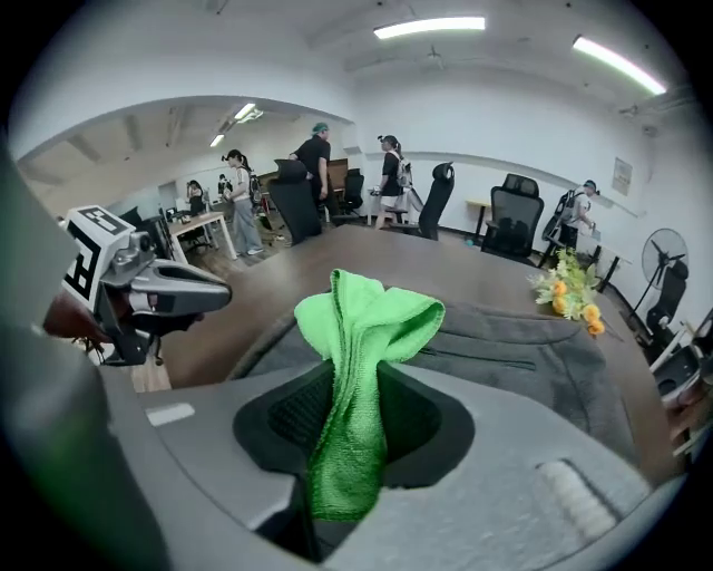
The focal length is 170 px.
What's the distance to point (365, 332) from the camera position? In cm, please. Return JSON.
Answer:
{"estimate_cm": 9.7}
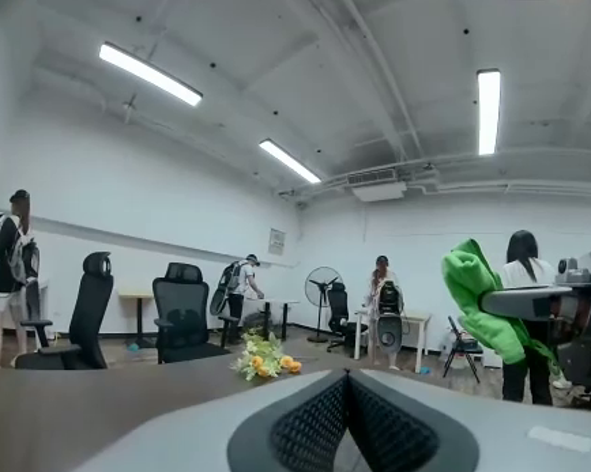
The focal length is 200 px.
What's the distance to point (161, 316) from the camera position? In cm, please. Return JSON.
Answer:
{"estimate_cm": 149.3}
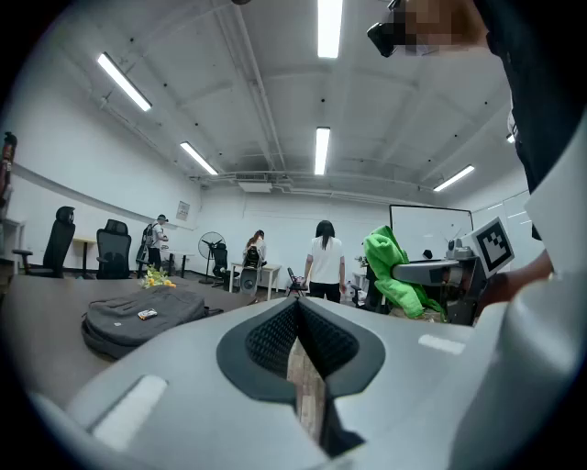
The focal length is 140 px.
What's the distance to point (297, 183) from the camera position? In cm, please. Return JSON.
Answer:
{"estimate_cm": 391.3}
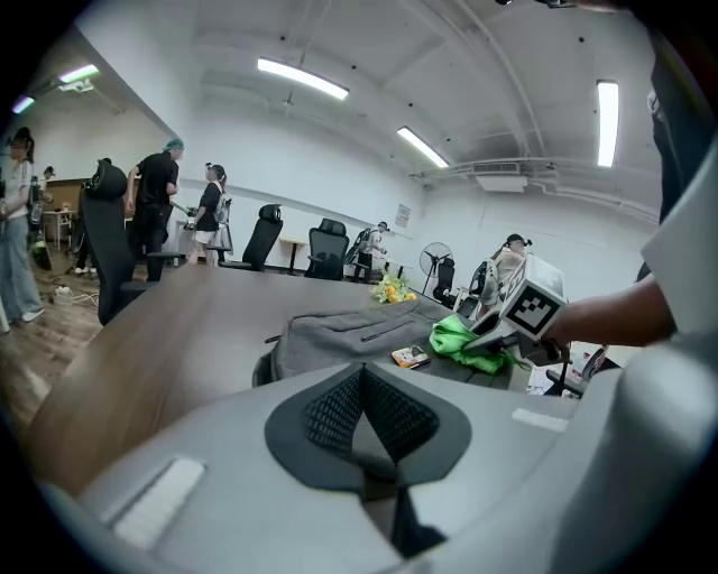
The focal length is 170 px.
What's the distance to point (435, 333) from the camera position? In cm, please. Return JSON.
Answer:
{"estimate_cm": 30.6}
